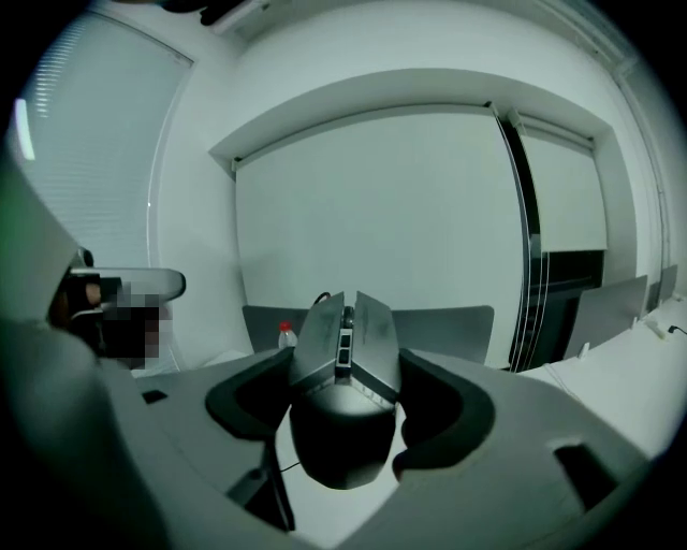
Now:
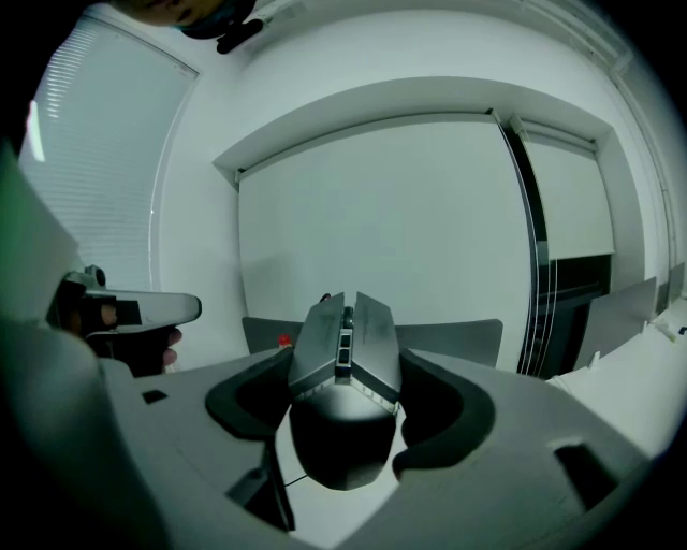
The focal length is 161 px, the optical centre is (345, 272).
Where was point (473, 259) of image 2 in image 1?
[467, 249]
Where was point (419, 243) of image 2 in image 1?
[414, 233]
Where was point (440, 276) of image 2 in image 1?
[434, 265]
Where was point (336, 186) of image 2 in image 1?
[333, 176]
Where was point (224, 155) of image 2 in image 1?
[221, 144]
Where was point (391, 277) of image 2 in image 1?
[387, 266]
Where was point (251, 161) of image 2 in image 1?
[248, 150]
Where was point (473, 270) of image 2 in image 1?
[467, 260]
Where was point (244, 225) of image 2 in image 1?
[241, 215]
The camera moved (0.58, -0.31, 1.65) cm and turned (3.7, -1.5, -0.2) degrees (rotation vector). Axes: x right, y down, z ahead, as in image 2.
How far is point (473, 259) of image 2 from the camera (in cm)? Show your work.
In image 1: (467, 249)
Lens distortion: too large to triangulate
Depth by eye ≈ 43.9 cm
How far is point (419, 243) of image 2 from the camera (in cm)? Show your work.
In image 1: (414, 233)
Lens distortion: small
With the camera's turn undone = (414, 233) rotated by (-3.7, 1.5, 0.2) degrees = (418, 244)
Disparity in x = 418 - 419 = -1 px, too small to triangulate
Depth by eye ≈ 48.8 cm
